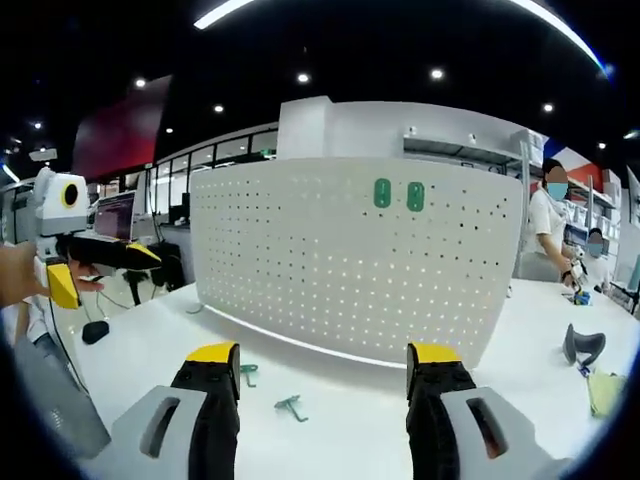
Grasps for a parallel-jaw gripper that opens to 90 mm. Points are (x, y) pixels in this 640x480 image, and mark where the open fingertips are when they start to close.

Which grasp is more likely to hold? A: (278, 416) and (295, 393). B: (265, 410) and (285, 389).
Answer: A

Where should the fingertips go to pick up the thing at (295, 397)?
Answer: [[283, 417], [293, 393]]

